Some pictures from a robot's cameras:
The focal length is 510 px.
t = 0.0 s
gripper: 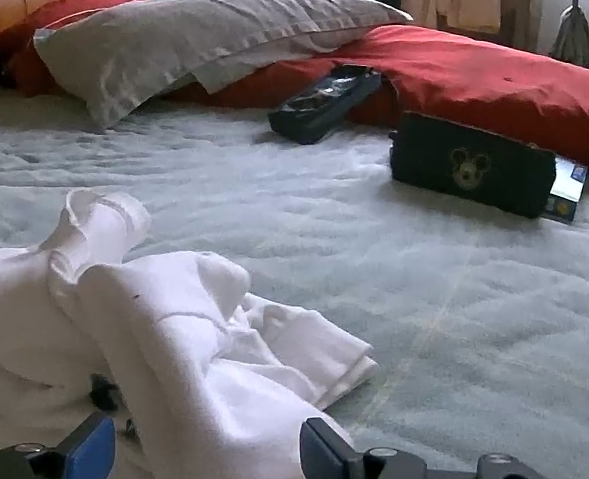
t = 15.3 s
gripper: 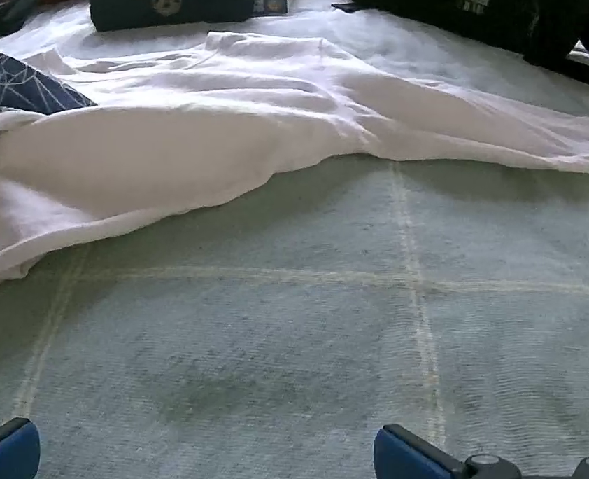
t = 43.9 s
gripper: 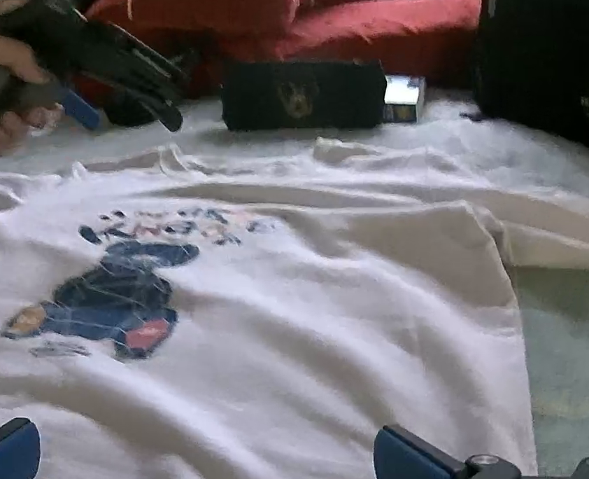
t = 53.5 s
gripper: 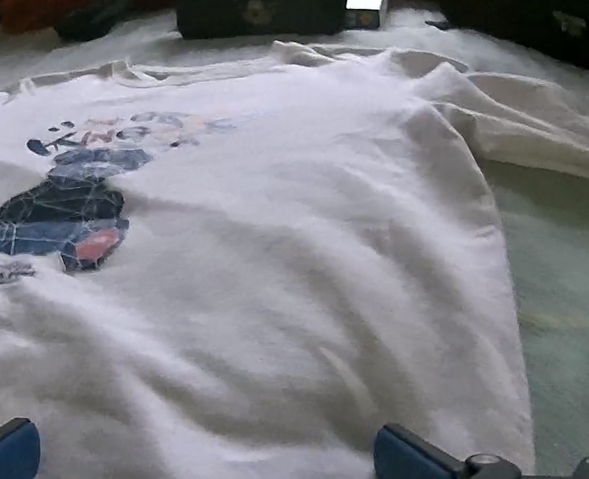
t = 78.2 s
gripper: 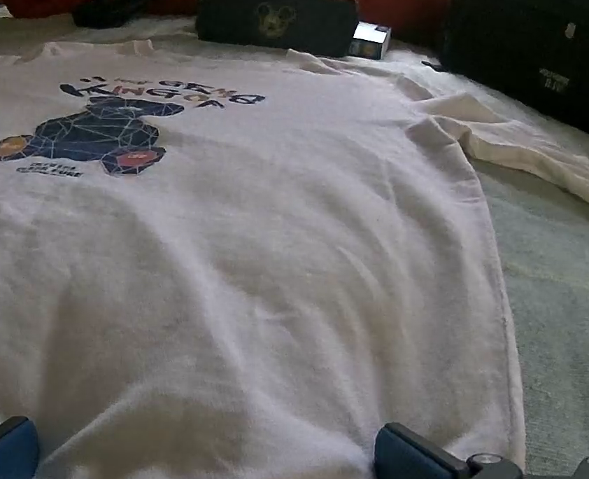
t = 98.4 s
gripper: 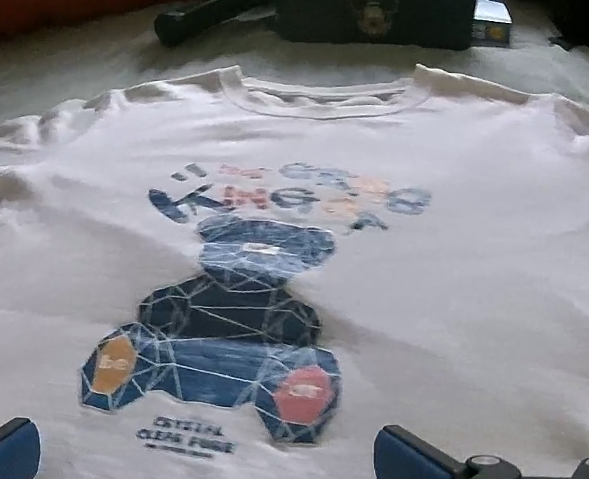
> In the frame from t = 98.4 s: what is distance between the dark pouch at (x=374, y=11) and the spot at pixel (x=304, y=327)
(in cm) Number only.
39.1
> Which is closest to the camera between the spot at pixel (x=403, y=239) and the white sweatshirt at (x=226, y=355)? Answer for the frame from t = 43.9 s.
white sweatshirt at (x=226, y=355)
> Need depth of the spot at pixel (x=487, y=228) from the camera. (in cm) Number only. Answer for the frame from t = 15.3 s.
27.4
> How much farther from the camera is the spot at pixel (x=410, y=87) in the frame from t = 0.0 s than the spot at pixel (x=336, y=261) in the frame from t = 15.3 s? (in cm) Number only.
58.5
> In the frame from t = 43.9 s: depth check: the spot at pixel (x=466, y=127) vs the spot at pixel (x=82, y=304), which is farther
spot at pixel (x=466, y=127)
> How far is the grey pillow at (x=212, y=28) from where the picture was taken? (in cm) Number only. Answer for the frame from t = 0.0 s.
88.5
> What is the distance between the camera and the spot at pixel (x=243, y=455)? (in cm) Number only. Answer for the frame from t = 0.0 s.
14.2
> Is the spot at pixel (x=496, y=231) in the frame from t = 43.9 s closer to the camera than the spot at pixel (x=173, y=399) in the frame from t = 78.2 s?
no
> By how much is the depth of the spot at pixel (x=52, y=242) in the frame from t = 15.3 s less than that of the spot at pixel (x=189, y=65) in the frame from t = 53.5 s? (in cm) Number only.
26.4
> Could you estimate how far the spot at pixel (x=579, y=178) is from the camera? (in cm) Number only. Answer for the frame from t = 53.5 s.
27.8
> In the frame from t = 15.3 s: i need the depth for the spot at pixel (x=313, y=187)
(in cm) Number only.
28.6
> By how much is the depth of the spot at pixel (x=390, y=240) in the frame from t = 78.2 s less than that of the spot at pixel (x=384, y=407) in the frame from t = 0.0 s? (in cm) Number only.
6.4
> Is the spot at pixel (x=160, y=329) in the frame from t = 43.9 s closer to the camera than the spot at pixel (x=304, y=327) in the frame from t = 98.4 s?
no
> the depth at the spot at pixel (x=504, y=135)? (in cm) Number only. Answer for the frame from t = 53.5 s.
27.8
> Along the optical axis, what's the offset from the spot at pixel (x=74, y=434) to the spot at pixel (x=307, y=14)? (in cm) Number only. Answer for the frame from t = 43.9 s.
80.3
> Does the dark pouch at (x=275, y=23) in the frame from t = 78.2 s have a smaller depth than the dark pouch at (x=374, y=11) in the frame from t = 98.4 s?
no
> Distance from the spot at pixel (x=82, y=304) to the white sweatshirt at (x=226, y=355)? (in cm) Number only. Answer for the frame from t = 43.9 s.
10.1
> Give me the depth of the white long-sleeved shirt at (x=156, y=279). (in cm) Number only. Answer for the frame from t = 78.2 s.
17.4
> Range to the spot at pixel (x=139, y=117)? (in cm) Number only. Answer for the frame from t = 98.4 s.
37.8
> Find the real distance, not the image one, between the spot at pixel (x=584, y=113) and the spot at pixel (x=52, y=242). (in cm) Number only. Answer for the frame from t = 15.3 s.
46.7
